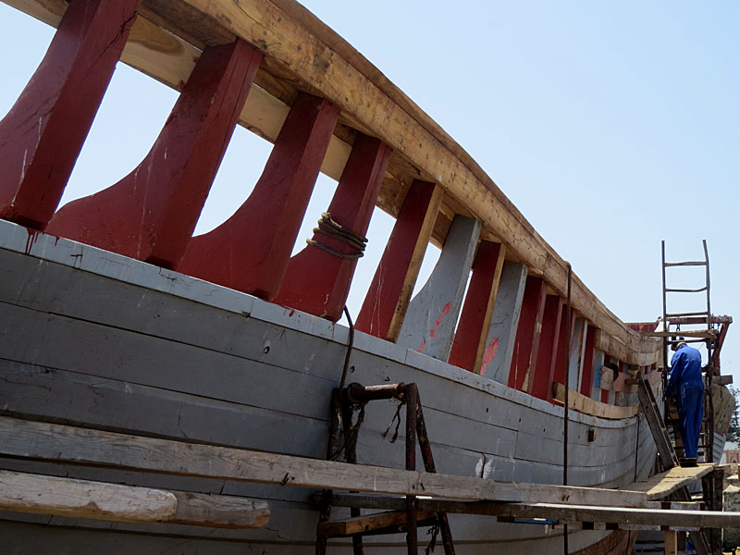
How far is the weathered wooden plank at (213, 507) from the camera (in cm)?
223.2
